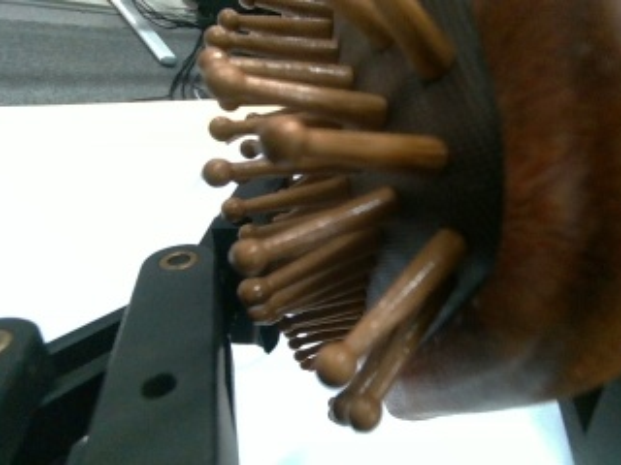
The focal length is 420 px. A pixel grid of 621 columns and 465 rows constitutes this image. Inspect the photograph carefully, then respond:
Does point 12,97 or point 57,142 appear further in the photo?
point 12,97

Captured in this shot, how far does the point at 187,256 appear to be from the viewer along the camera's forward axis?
8.9cm

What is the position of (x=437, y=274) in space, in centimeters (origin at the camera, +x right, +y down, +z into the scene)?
(2.0, 0.6, 6.4)

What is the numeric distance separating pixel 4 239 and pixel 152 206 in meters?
0.105

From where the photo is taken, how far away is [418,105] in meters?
0.068

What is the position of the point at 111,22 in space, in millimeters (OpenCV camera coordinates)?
(-796, -849, 1764)

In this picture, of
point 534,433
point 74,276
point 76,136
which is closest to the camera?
point 74,276

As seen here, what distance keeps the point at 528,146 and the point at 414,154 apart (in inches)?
0.80

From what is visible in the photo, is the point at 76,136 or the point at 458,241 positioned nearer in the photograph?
the point at 458,241

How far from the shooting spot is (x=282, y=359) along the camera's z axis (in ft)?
1.102

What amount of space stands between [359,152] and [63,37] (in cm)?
184.2

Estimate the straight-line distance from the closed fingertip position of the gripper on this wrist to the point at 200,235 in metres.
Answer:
0.288

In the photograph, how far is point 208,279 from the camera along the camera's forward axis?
8.1cm

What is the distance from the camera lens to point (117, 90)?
1.510 meters

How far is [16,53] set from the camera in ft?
4.510

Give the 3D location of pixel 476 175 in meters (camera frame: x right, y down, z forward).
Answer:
(0.024, -0.008, 0.058)

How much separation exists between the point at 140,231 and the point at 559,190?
34.7cm

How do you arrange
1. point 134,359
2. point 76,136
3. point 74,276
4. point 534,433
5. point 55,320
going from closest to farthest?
point 134,359
point 55,320
point 74,276
point 76,136
point 534,433

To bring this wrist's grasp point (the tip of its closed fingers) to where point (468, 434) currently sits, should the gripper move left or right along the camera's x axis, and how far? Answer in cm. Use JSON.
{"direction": "right", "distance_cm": 13.2}

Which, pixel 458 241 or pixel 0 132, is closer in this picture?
pixel 458 241

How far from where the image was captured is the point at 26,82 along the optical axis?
1.325m

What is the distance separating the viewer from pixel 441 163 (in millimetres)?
63

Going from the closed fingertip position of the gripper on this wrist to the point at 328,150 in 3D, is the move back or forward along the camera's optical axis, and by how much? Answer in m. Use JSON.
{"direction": "back", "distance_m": 0.045}

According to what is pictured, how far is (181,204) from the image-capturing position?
387mm

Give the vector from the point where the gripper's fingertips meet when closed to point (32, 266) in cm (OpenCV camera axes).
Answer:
(-19.8, 2.7, 18.9)

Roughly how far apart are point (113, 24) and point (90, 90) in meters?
0.493

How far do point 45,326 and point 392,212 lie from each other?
0.273m
